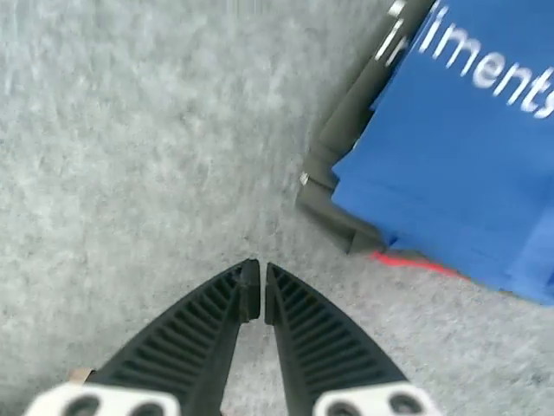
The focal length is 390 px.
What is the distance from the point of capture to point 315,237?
0.786ft

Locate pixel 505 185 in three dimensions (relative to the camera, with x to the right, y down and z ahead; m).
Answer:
(0.100, -0.011, 0.177)

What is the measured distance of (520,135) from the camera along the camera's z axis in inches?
6.98

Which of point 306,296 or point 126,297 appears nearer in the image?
point 306,296

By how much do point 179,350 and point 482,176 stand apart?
15.1 centimetres

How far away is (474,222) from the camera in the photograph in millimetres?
177

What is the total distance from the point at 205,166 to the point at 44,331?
15.9 centimetres

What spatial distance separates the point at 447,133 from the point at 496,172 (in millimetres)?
29

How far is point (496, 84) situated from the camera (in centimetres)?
17.3

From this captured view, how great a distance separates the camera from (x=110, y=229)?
0.235 m

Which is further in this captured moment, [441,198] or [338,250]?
[338,250]

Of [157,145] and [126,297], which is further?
[126,297]

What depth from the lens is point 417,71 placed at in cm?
16.9

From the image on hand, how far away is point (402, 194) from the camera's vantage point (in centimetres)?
17.8

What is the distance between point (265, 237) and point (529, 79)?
0.514ft

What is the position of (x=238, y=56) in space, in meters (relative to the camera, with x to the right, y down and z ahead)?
(-0.024, -0.079, 0.204)

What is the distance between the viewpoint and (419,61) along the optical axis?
16.8 cm
